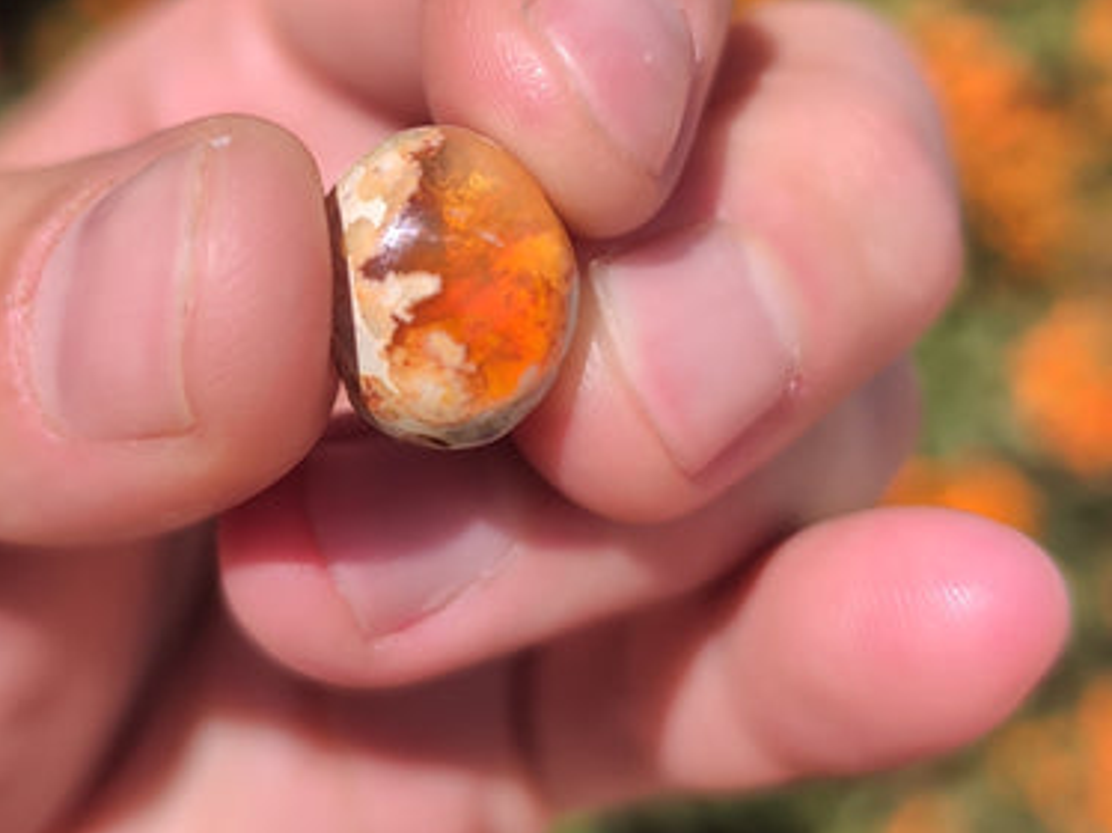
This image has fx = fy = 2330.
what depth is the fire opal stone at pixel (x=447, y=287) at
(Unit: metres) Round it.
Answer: About 0.10 metres
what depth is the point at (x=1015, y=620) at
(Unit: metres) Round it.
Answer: About 0.12 metres
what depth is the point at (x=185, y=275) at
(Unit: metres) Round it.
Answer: About 0.10 metres
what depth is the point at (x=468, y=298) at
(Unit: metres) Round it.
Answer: About 0.10 metres
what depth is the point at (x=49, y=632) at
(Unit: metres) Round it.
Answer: About 0.14 metres
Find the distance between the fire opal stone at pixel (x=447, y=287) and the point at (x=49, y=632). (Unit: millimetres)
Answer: About 47 millimetres
